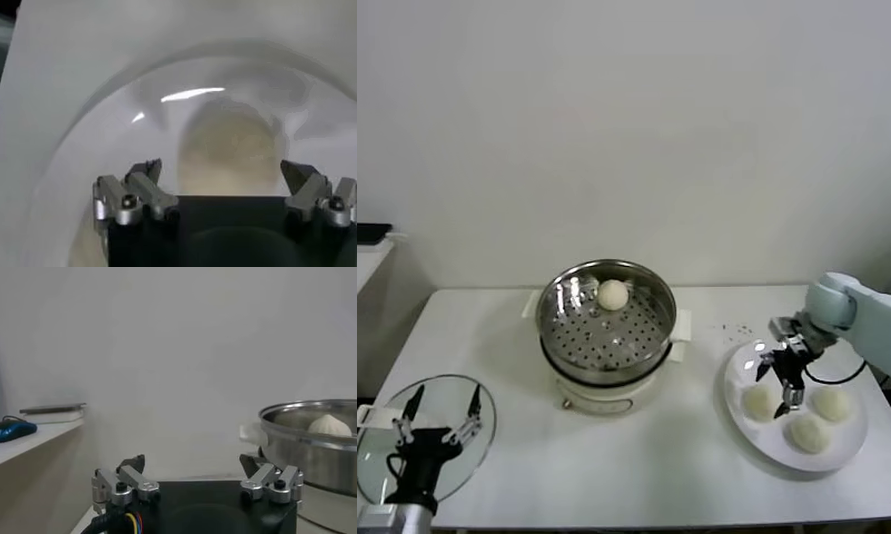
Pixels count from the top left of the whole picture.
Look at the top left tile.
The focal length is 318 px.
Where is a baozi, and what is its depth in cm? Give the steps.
Location: (233, 145)
Endpoints: (179, 153), (276, 153)
Size in the image = 276 − 179 = 97 px
Physical size ≈ 7.9 cm
Depth = focal length × physical size / size in the image = 318 × 7.9 / 97 = 25.9 cm
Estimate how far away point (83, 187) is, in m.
0.26
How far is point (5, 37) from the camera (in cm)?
84.0
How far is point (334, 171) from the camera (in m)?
0.25
